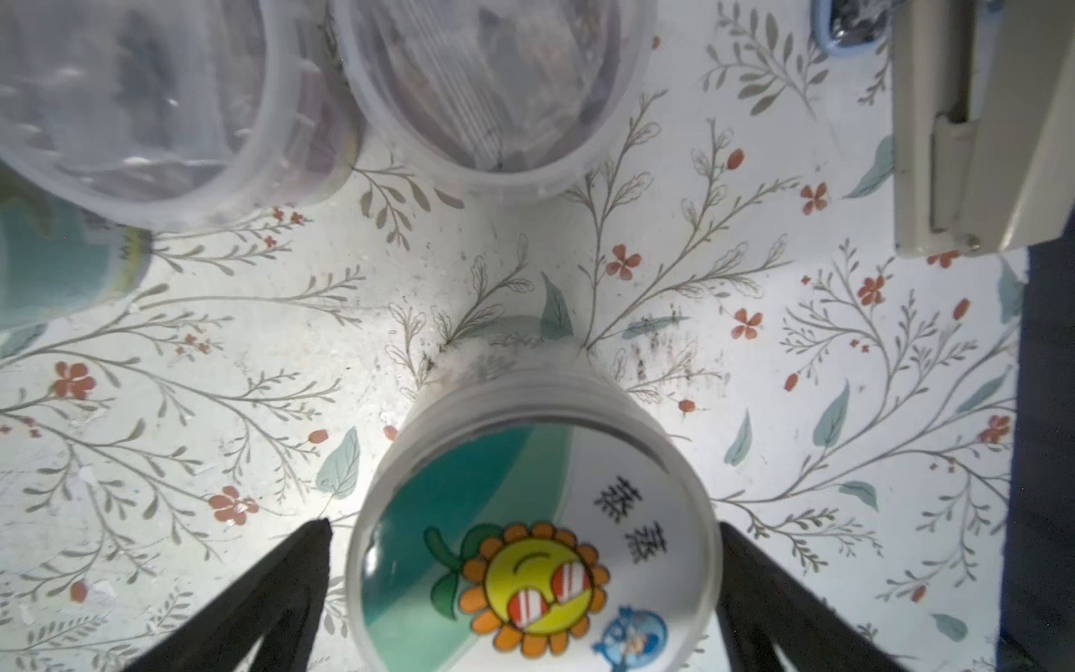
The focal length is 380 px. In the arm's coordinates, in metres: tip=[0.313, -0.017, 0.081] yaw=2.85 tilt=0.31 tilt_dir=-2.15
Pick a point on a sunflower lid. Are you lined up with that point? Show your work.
Sunflower lid: pixel (536, 558)
Where the gripper would land: (524, 545)
Offset right in the picture ≈ 0.000 m
Offset up in the picture ≈ 0.009 m (measured in the arm's xy plane; from this camera angle, the point appears below the landing spot)
Picture right, in the arm's axes = (cos(yaw), sin(yaw)) = (cos(2.85), sin(2.85)) = (-0.958, 0.287)
Picture up, in the arm's axes = (-sin(yaw), cos(yaw)) = (-0.287, -0.958)
Move = offset right * picture right + offset up * picture up = 0.000 * (-0.958, 0.287) + 0.009 * (-0.287, -0.958) = (-0.003, -0.009) m
New position = tip + move = (0.313, -0.017) + (-0.003, -0.009) = (0.310, -0.026) m
Distance to move = sqrt((-0.003)^2 + (-0.009)^2) = 0.009 m
Lined up (within 0.02 m)? 0.009 < 0.02, so yes
